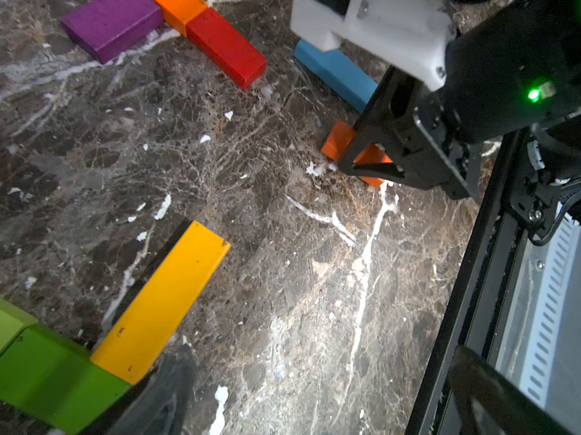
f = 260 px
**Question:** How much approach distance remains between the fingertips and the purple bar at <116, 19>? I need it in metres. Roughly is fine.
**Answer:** Around 0.16 metres.

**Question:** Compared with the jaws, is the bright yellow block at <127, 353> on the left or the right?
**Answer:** Left.

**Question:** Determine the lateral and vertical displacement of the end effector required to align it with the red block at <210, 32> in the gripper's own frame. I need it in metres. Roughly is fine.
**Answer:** Left 0.09 metres / up 0.11 metres.

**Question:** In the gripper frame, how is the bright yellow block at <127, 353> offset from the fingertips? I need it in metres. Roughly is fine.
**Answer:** Left 0.11 metres / down 0.05 metres / forward 0.04 metres.

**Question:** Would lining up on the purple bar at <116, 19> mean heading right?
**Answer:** No.

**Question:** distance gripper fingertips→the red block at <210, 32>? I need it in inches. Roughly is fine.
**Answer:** Around 9 inches.

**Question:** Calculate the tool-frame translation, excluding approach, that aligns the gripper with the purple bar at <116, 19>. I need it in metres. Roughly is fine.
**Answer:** Left 0.14 metres / up 0.12 metres.

